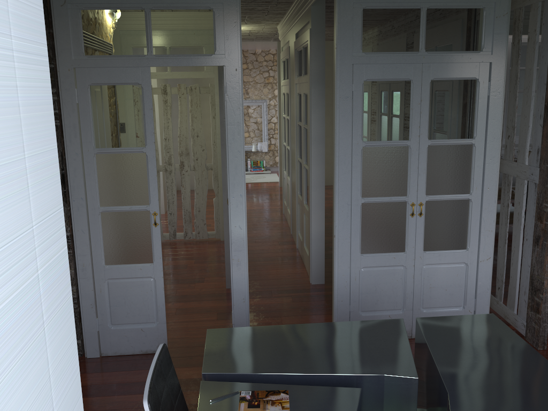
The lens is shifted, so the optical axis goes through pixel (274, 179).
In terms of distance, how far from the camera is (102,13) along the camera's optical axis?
3.24 metres

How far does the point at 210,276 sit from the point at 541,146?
11.3 ft

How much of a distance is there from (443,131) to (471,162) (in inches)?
13.4

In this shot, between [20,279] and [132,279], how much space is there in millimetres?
3312

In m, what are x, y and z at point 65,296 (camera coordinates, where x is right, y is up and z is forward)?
(-0.25, -0.14, 0.57)

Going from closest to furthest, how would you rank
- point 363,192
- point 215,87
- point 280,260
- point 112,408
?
point 112,408 → point 363,192 → point 280,260 → point 215,87

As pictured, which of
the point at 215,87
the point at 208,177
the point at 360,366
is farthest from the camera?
the point at 208,177

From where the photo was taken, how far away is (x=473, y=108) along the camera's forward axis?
3.56 meters

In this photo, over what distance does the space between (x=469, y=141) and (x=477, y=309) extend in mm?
1379

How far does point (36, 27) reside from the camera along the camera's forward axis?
51 cm

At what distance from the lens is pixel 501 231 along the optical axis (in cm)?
413

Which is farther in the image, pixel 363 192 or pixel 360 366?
pixel 363 192

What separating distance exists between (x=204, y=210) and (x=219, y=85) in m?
2.36

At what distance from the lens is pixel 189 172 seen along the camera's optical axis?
20.8ft

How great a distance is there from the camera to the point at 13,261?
0.44 m

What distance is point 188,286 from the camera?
497 cm

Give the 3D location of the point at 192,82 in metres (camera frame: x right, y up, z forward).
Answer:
(-1.63, 1.95, 9.55)

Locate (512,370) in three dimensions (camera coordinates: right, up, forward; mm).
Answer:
(1146, -919, 2273)

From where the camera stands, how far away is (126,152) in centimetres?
341

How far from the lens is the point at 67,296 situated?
0.58m

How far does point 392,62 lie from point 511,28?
3.63 meters

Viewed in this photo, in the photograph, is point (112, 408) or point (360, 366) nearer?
point (360, 366)

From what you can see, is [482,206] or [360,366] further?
[482,206]
